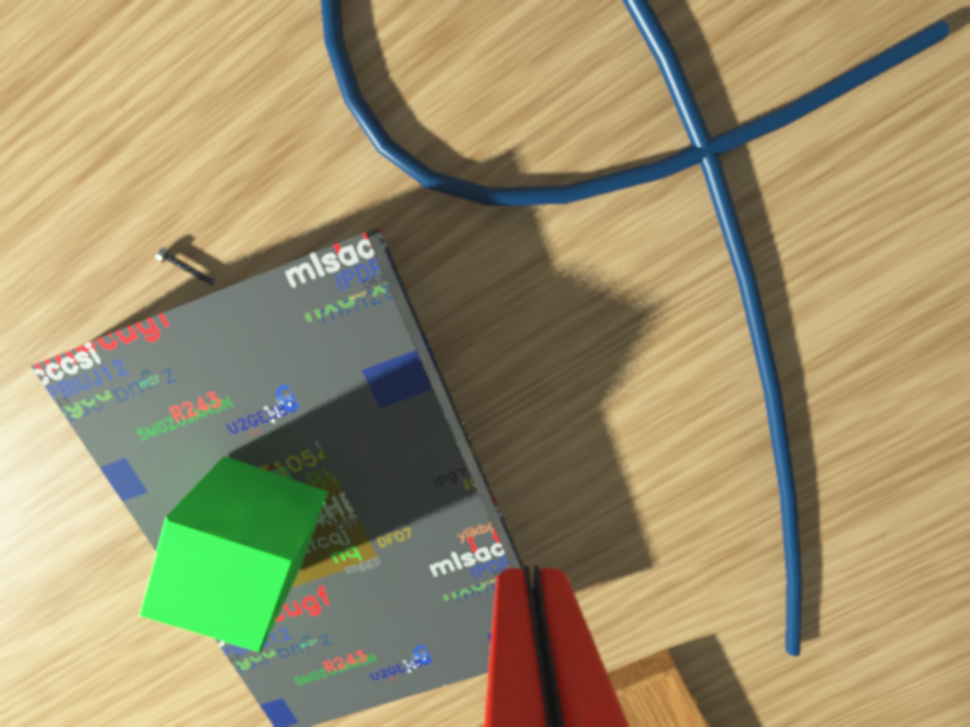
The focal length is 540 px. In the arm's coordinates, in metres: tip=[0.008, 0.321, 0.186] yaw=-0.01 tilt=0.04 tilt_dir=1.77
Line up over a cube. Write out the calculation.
Cube: pixel (232, 553)
Going straight down, the gripper lands at: (501, 362)
Error right in the image ≈ -0.083 m
Error up in the image ≈ -0.039 m
Image right, in the arm's axes = (cos(yaw), sin(yaw)) = (cos(-0.01), sin(-0.01)) = (1.000, -0.010)
Image up, in the arm's axes = (-sin(yaw), cos(yaw)) = (0.010, 1.000)
Move = error right * image right + error up * image up = -0.083 * (1.000, -0.010) + (-0.039) * (0.010, 1.000) = (-0.083, -0.038) m
New position = tip + move = (0.008, 0.321) + (-0.083, -0.038) = (-0.075, 0.283) m
Length of the move = sqrt((-0.083)^2 + (-0.038)^2) = 0.091 m
Lined up to begin with (within 0.02 m)? 0.091 >= 0.02, so no
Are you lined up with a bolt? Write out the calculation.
Bolt: pixel (167, 256)
Going straight down, the gripper lands at: (501, 362)
Error right in the image ≈ -0.122 m
Error up in the image ≈ 0.042 m
Image right, in the arm's axes = (cos(yaw), sin(yaw)) = (cos(-0.01), sin(-0.01)) = (1.000, -0.010)
Image up, in the arm's axes = (-sin(yaw), cos(yaw)) = (0.010, 1.000)
Move = error right * image right + error up * image up = -0.122 * (1.000, -0.010) + 0.042 * (0.010, 1.000) = (-0.122, 0.043) m
New position = tip + move = (0.008, 0.321) + (-0.122, 0.043) = (-0.114, 0.364) m
Length of the move = sqrt((-0.122)^2 + 0.043^2) = 0.129 m
Lined up (within 0.02 m)? 0.129 >= 0.02, so no
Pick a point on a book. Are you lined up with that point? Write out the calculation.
Book: pixel (331, 424)
Going straight down, the gripper lands at: (501, 362)
Error right in the image ≈ -0.062 m
Error up in the image ≈ -0.015 m
Image right, in the arm's axes = (cos(yaw), sin(yaw)) = (cos(-0.01), sin(-0.01)) = (1.000, -0.010)
Image up, in the arm's axes = (-sin(yaw), cos(yaw)) = (0.010, 1.000)
Move = error right * image right + error up * image up = -0.062 * (1.000, -0.010) + (-0.015) * (0.010, 1.000) = (-0.062, -0.014) m
New position = tip + move = (0.008, 0.321) + (-0.062, -0.014) = (-0.054, 0.307) m
Length of the move = sqrt((-0.062)^2 + (-0.014)^2) = 0.064 m
Lined up (within 0.02 m)? 0.064 >= 0.02, so no
